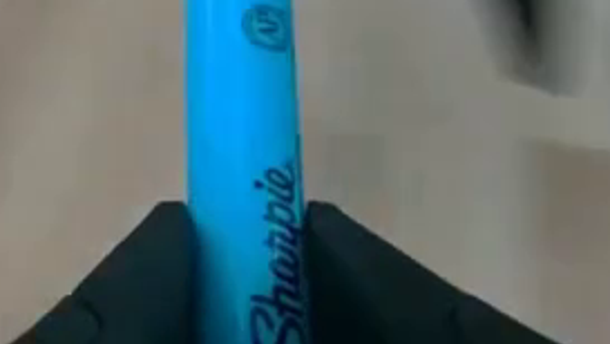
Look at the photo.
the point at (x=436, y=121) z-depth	8.0 inches.
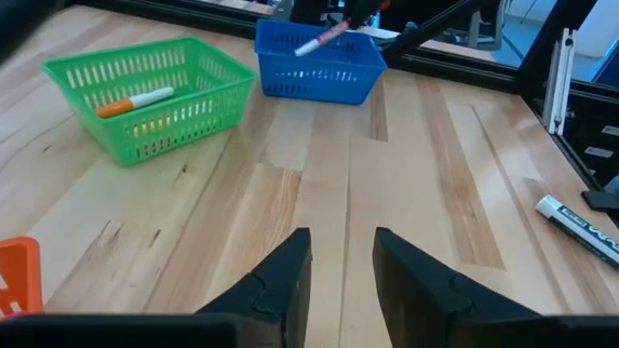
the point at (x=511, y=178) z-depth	14.8 inches.
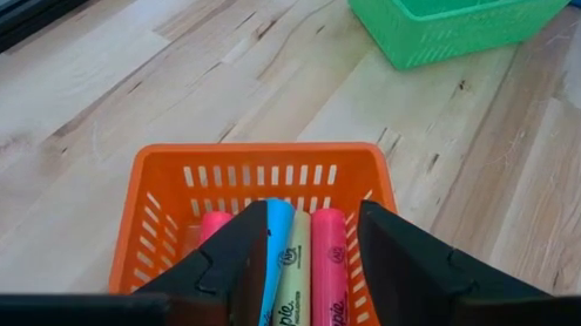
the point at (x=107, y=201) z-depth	8.6 inches.
